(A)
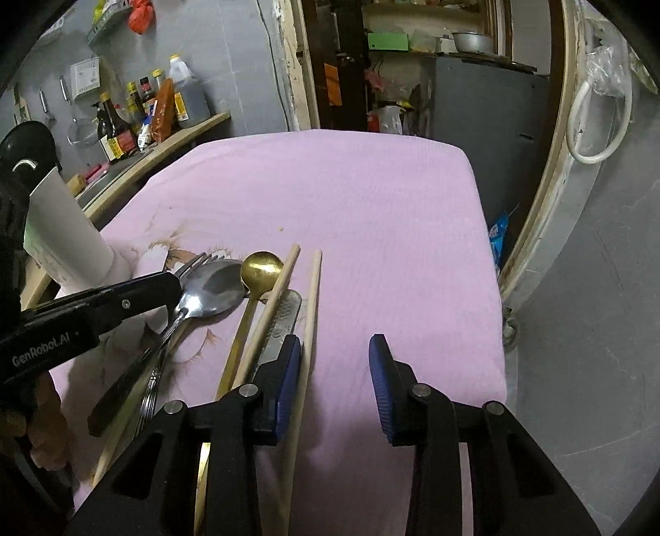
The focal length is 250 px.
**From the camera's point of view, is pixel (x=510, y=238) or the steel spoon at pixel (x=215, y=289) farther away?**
Pixel (x=510, y=238).

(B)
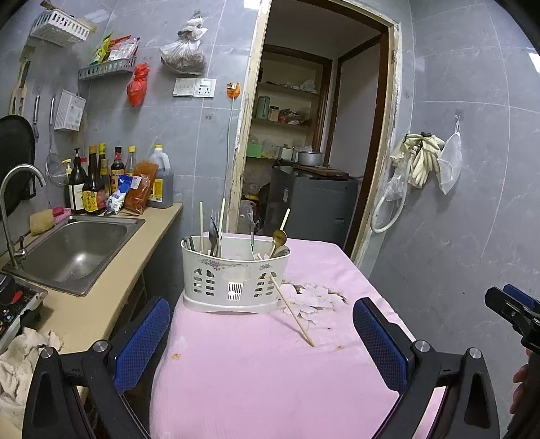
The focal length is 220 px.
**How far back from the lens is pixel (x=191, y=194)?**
920 millimeters.

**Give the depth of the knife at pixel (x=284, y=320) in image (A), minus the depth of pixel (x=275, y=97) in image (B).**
-1911 millimeters.

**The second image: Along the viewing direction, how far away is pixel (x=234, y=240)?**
405 millimeters.

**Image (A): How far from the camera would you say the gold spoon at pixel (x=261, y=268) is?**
156 millimeters.

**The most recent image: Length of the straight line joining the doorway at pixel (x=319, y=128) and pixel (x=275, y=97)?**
557 millimeters.

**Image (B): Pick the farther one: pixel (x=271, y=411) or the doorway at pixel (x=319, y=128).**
The doorway at pixel (x=319, y=128).

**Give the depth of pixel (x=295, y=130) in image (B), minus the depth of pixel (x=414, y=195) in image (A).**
1967 millimeters.

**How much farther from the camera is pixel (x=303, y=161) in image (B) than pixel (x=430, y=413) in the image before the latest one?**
1614 millimeters.

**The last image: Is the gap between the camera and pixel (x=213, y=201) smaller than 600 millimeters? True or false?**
False.

